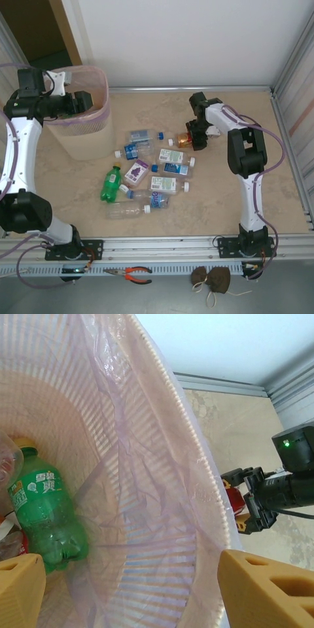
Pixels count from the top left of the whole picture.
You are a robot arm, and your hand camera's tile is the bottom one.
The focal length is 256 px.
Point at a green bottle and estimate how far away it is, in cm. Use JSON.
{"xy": [44, 510], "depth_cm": 26.1}
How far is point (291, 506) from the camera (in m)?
0.406
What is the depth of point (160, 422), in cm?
16.3
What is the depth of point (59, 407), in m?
0.256
